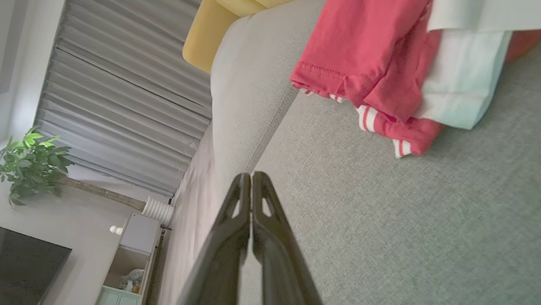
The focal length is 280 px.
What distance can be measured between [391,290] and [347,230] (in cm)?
4.9

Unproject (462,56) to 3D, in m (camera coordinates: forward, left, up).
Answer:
(0.150, -0.098, 0.049)

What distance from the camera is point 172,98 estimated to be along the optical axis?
11.716ft

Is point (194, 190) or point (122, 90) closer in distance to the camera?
point (194, 190)

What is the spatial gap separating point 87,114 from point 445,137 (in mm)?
4114

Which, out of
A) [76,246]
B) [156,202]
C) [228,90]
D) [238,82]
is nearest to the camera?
[238,82]

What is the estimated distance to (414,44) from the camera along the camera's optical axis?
169 millimetres

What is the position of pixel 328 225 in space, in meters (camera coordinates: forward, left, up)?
(0.212, -0.043, -0.055)

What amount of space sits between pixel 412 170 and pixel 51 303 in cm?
296.0

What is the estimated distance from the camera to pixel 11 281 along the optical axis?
1969mm

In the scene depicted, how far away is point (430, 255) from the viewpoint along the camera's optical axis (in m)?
0.145

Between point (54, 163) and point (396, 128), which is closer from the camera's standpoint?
point (396, 128)

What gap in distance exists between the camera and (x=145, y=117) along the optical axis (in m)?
3.594

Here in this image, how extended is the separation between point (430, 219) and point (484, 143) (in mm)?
45

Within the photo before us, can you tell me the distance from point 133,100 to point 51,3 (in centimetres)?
132.1

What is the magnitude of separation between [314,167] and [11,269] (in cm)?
293.0

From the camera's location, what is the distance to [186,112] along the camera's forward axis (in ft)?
12.066

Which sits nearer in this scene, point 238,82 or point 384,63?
point 384,63

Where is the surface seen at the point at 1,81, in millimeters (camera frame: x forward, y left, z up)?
(2829, 2974, 790)

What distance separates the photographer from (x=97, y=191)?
3.120 m

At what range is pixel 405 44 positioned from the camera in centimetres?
17.3

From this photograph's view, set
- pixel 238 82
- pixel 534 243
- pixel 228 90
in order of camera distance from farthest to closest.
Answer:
pixel 228 90 → pixel 238 82 → pixel 534 243

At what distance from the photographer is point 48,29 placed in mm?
2961
